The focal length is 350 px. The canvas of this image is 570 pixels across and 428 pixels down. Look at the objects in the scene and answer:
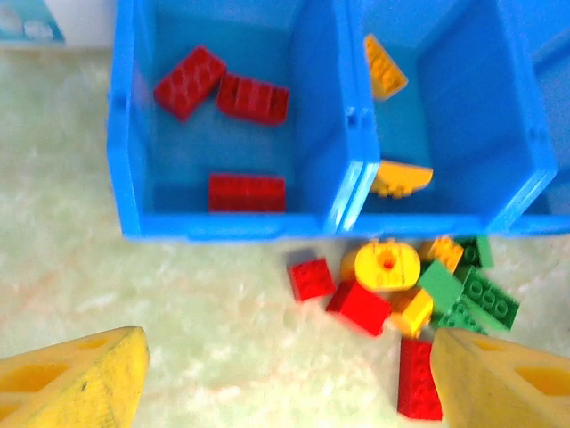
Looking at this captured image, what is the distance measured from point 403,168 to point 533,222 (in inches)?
5.10

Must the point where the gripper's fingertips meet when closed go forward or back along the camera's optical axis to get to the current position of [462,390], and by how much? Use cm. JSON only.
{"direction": "back", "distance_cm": 1.7}

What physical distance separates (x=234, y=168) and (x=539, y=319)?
0.353 meters

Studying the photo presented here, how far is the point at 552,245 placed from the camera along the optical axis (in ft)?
1.294

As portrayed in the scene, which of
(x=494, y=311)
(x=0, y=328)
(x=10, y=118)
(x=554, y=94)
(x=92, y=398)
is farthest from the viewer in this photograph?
(x=554, y=94)

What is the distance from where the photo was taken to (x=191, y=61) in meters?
0.306

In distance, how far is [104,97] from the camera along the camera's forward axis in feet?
0.998

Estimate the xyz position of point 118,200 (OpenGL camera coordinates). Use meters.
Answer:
(-0.101, 0.008, -0.210)

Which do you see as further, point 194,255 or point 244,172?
point 244,172

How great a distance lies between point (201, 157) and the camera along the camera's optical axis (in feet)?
1.018

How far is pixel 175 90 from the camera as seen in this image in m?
0.299

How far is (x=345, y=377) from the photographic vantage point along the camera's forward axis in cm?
30.2

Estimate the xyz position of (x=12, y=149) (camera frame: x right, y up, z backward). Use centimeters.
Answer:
(-21.8, 5.1, -27.6)

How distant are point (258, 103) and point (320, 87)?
6.8cm

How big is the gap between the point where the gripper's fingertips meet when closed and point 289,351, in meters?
0.218

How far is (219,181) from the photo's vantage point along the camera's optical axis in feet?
0.943

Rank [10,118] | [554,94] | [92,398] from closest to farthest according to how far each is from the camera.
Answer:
[92,398] < [10,118] < [554,94]

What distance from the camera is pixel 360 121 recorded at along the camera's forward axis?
231mm

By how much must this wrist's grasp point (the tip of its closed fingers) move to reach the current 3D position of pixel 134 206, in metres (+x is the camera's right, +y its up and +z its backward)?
(-0.095, 0.034, -0.121)

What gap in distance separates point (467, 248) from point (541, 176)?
10.4 centimetres

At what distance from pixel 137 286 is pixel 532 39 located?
480mm

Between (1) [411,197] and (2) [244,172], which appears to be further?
(1) [411,197]

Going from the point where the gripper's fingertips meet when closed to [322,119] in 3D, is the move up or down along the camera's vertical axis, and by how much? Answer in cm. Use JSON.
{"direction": "up", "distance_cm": 10.2}

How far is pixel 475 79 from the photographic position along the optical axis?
319mm

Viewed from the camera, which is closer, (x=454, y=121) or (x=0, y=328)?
(x=0, y=328)

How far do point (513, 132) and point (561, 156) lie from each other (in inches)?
6.68

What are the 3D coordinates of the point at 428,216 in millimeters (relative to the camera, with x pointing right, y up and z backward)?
(122, -2, -295)
